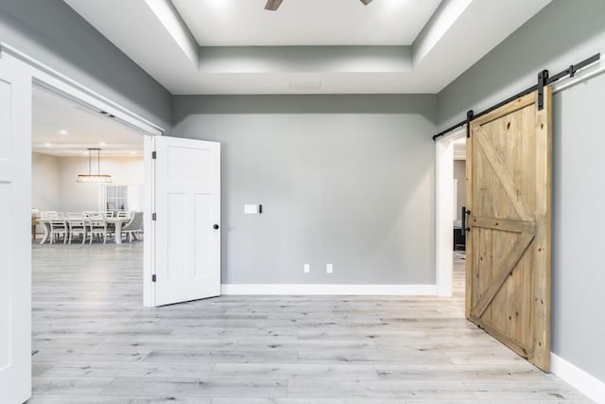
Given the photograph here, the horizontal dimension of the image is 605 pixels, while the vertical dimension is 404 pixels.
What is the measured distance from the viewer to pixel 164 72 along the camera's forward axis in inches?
120

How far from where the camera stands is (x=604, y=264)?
1680 millimetres

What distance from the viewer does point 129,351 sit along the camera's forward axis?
7.54ft

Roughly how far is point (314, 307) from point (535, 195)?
2.34m

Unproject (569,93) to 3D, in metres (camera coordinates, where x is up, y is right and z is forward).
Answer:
(0.73, 1.79, 1.87)

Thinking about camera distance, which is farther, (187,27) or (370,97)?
(370,97)

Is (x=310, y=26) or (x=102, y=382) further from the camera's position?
(x=310, y=26)

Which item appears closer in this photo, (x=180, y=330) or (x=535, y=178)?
(x=535, y=178)

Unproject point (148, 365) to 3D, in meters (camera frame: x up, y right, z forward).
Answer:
(-1.23, -1.16, 2.10)

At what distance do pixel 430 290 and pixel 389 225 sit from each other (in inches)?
39.2

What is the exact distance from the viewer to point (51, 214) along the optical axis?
837 centimetres

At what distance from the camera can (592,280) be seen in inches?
68.6

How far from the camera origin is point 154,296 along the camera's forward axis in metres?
3.25

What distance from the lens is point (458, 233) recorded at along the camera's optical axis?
281 inches

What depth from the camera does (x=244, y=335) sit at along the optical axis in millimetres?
2574

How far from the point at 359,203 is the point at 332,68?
167cm

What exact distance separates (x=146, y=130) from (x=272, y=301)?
2.47 meters

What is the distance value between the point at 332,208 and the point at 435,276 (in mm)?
1614

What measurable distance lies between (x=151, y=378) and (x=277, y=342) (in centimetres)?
97

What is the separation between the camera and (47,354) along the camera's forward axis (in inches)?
88.7

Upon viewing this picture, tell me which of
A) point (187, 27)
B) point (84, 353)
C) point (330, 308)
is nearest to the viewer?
point (84, 353)

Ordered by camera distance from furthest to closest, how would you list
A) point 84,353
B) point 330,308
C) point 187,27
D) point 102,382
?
1. point 330,308
2. point 187,27
3. point 84,353
4. point 102,382

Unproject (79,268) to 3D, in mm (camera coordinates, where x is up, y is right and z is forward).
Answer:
(-1227, -4128, 5176)
